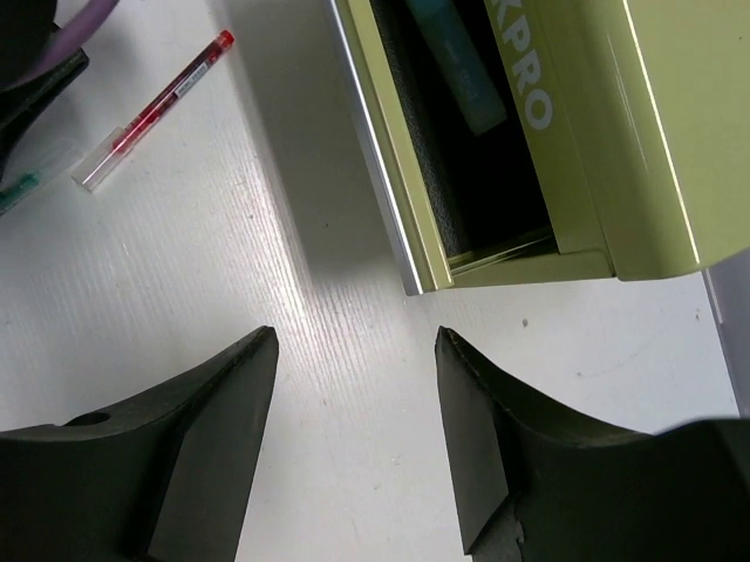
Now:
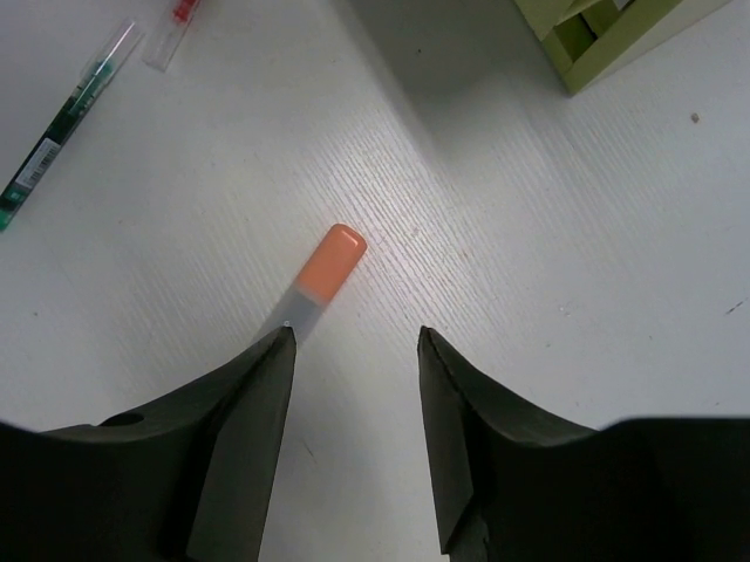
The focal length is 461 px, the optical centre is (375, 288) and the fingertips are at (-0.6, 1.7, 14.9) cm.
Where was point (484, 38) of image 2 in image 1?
[383, 228]
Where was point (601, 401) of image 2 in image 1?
[408, 539]
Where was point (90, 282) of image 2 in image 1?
out of view
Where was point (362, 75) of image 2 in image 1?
[273, 235]
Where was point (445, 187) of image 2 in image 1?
[321, 344]
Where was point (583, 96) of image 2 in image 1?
[447, 291]
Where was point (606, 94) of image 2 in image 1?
[466, 293]
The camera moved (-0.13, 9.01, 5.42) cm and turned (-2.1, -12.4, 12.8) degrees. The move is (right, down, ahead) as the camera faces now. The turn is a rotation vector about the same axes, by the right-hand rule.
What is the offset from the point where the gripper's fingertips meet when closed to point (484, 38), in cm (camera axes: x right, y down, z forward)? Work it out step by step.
In image 1: (383, 228)
Lens distortion: small
Corrected for the turn = (383, 228) rotated by (2.1, 12.4, -12.8) degrees = (468, 197)
Disparity in y = 197 - 38 = 159 px
Pixels from centre = 197 - 288 = -91 px
Depth = (focal length * move down - pixels from centre * move ahead) / disparity = (461 * 9.01 - (-91) * 5.42) / 159 = (4153.61 - (-493.22)) / 159 = 4646.83 / 159 = 29.2 cm
Right of the camera ≈ 7.0 cm
Down from the camera ≈ -16.1 cm
Offset = (right, down, depth) - fingertips = (7.0, -16.1, 29.2) - (-0.6, 1.7, 14.9) = (7.6, -17.8, 14.3) cm
Between the fingers? no
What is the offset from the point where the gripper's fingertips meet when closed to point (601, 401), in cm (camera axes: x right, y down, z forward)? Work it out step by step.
In image 1: (408, 539)
Lens distortion: small
Corrected for the turn = (408, 539) rotated by (2.1, 12.4, -12.8) degrees = (565, 505)
Disparity in y = 505 - 401 = 104 px
Pixels from centre = 505 - 288 = 217 px
Depth = (focal length * move down - pixels from centre * move ahead) / disparity = (461 * 9.01 - 217 * 5.42) / 104 = (4153.61 - 1176.14) / 104 = 2977.47 / 104 = 28.6 cm
Right of the camera ≈ 14.2 cm
Down from the camera ≈ 7.1 cm
Offset = (right, down, depth) - fingertips = (14.2, 7.1, 28.6) - (-0.6, 1.7, 14.9) = (14.8, 5.4, 13.7) cm
Between the fingers? no
